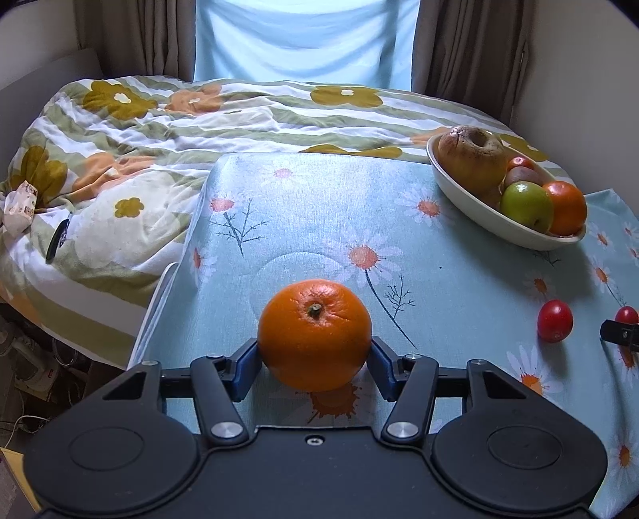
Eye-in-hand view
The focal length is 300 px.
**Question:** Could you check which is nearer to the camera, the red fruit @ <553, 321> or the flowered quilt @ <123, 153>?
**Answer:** The red fruit

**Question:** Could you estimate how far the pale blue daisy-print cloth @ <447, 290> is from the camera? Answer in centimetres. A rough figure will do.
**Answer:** 20 centimetres

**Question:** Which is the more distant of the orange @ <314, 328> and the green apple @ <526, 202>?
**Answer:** The green apple

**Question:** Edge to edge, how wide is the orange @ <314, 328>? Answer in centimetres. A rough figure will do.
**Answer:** 5 centimetres

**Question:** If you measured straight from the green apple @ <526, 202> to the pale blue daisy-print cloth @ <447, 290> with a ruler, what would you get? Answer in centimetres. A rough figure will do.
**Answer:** 11 centimetres

